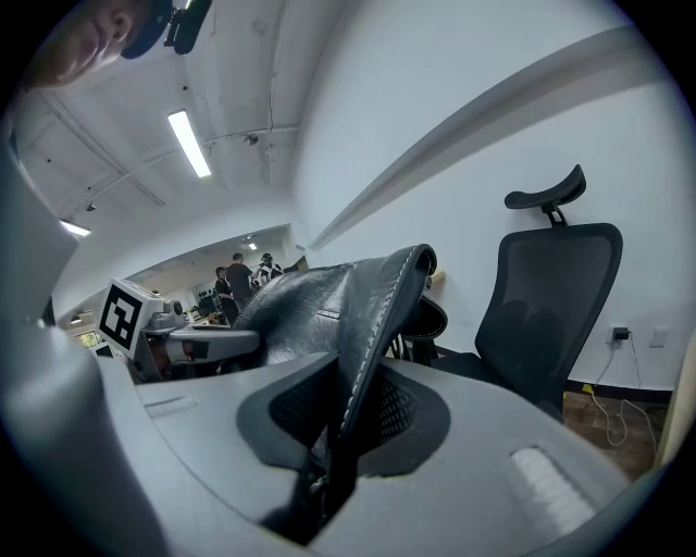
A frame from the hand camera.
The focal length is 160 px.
- Tell me the distance between the camera and the spot at pixel [367, 215]. Answer in a sentence.
- In camera coordinates, the spot at pixel [367, 215] has a depth of 5.0 ft.
- Can you tell how far the spot at pixel [266, 214] is from the camera? Answer in a sentence.
- In camera coordinates, the spot at pixel [266, 214] has a depth of 10.2 ft.
- How much distance separates the camera from the spot at pixel [290, 252]? Tell me briefly.
- The spot at pixel [290, 252] sits 13.8 ft from the camera.
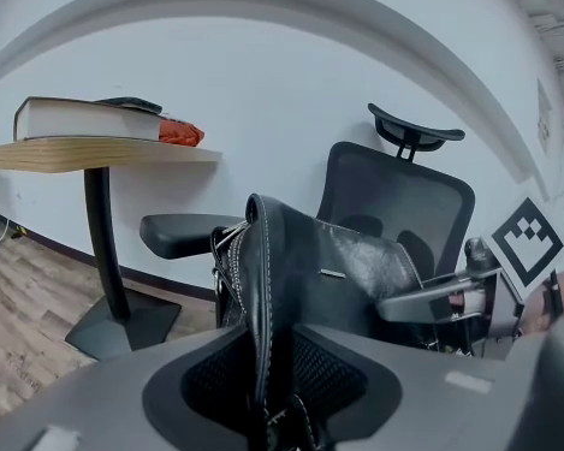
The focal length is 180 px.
- Tell me the distance between the camera and the spot at pixel [116, 324]. Answer in a sentence.
- In camera coordinates, the spot at pixel [116, 324] has a depth of 1.6 ft.
- Can you tell how far the spot at pixel [409, 327] is from the camera? Answer in a sentence.
- In camera coordinates, the spot at pixel [409, 327] has a depth of 0.5 ft.
- How much distance separates the camera from the spot at pixel [249, 143]? Tell me briefly.
- The spot at pixel [249, 143] sits 2.1 ft from the camera.
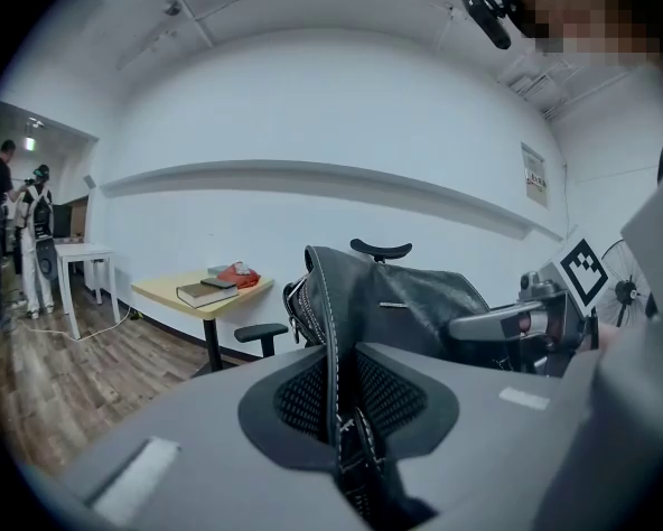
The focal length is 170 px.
- Tell me the distance between the camera and the spot at pixel [262, 205]. Answer in a sentence.
- In camera coordinates, the spot at pixel [262, 205] has a depth of 3.5 ft.
- Can you tell how far the spot at pixel [229, 222] is from the camera? Answer in a sentence.
- In camera coordinates, the spot at pixel [229, 222] has a depth of 3.6 ft.
- How much distance separates the camera from the spot at pixel [444, 328]? Tell me briefly.
- The spot at pixel [444, 328] sits 0.5 ft from the camera.
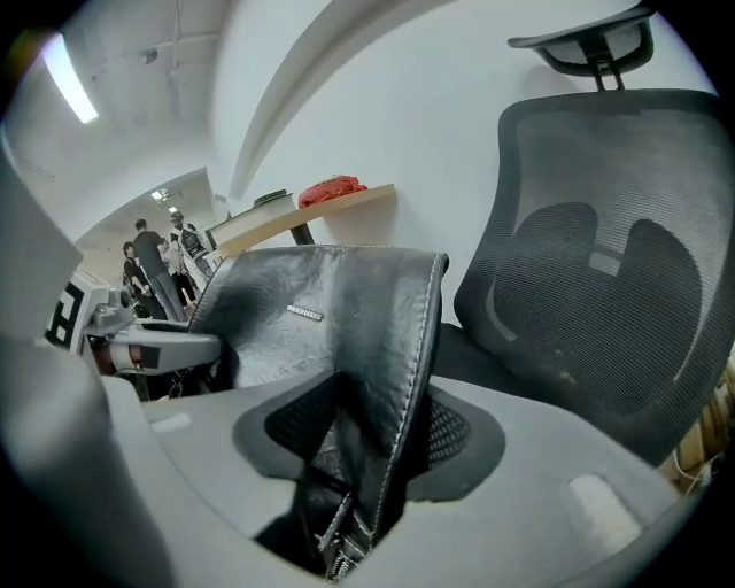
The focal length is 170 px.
- Tell me the distance between the camera and the spot at pixel [371, 202]. Answer in a sentence.
- In camera coordinates, the spot at pixel [371, 202] has a depth of 2.3 ft.
- Can you tell how far the spot at pixel [451, 345] is from the camera? Answer in a sentence.
- In camera coordinates, the spot at pixel [451, 345] has a depth of 1.1 ft.
- How much distance separates the camera from the spot at pixel [455, 339]? Tell me briefly.
- The spot at pixel [455, 339] sits 1.2 ft from the camera.
